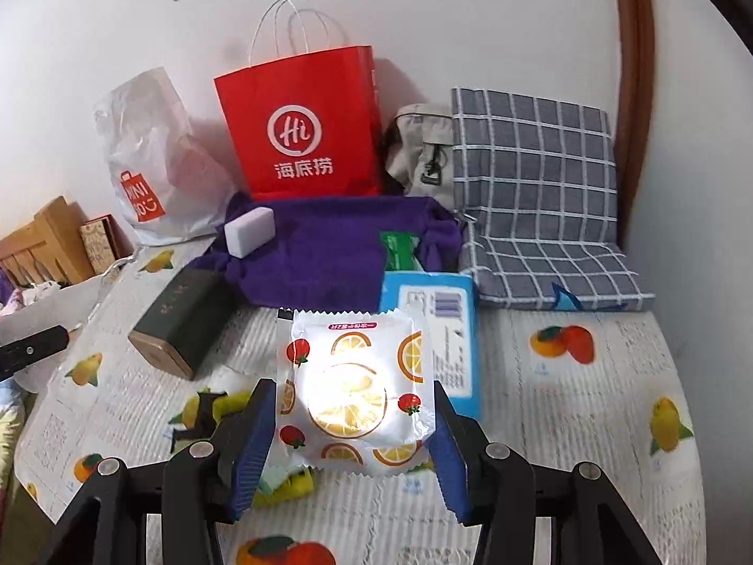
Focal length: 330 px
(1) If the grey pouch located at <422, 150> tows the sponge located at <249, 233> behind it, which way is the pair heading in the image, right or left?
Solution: right
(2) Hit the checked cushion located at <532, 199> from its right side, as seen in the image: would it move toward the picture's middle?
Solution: yes
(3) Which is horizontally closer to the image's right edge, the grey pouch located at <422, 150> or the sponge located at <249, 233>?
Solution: the grey pouch
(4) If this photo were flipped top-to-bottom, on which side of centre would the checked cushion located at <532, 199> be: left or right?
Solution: right
